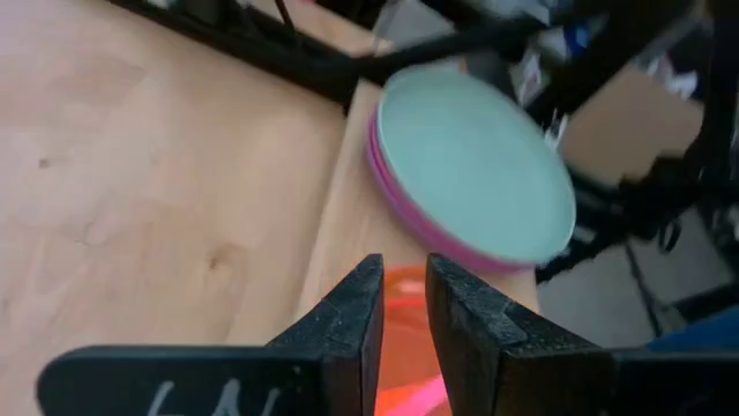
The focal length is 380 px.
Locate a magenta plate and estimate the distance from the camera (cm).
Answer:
[397,190], 27.0 cm

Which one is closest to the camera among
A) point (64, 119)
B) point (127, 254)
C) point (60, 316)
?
point (60, 316)

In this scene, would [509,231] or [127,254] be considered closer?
[127,254]

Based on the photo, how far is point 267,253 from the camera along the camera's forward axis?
28.3 cm

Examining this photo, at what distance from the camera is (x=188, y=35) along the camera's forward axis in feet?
1.22

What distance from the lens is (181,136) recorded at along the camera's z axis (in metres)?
0.31

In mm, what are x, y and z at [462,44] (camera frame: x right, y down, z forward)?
(83, -155, 346)

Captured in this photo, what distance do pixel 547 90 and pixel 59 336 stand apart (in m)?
0.44

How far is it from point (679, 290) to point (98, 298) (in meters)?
2.48

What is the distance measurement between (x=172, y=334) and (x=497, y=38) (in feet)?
1.14

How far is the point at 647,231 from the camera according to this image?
0.53m

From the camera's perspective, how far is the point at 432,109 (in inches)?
13.21

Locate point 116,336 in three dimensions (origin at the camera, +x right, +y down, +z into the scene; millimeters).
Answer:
(-148, 72, 214)

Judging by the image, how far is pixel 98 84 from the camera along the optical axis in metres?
0.30

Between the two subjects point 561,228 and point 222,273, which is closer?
point 222,273

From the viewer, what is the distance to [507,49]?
0.35m

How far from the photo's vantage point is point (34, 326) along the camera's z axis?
202mm

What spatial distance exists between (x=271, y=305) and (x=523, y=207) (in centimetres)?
21.6
